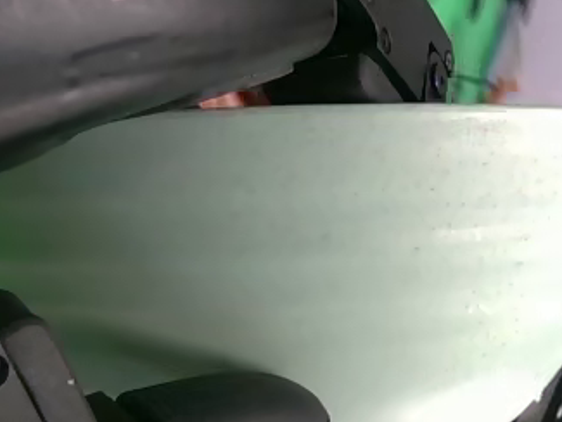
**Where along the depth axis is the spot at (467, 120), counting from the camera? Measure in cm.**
That's 8.4 cm.

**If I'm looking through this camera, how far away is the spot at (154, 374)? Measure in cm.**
Its depth is about 10.0 cm.

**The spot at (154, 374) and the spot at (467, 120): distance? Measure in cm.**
I get 5.7 cm.

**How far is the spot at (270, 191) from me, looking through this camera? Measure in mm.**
The spot at (270, 191) sits about 84 mm away.

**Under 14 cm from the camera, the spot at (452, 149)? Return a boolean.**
true

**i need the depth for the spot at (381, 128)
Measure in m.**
Roughly 0.082 m from the viewpoint.

